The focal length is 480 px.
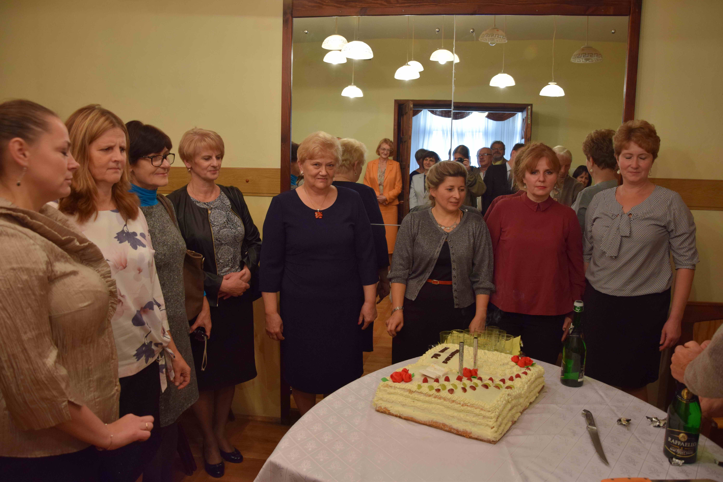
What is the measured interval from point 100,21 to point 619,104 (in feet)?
10.3

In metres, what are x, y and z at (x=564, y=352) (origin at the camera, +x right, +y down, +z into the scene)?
(0.71, 0.39, 1.66)

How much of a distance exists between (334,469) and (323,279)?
1.23 m

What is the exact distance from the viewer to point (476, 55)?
2775 mm

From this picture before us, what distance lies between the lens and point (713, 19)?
2.59 metres

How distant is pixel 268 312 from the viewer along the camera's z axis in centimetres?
239

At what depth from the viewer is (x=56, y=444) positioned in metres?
1.06

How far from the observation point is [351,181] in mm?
2781

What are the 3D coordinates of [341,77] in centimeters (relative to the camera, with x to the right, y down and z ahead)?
(-12, -99, 289)

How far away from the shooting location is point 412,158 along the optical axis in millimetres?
2926

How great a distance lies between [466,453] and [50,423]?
944mm

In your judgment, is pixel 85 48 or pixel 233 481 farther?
pixel 85 48

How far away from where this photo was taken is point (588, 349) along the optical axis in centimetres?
233

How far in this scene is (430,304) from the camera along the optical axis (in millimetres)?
2260

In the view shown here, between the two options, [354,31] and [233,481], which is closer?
[233,481]

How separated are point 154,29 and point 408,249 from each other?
208 cm

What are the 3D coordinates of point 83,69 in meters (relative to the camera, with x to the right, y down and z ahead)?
(-1.73, -1.07, 2.98)

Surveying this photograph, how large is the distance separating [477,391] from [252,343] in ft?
5.12

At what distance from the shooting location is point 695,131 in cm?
264

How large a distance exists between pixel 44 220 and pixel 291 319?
1452 mm
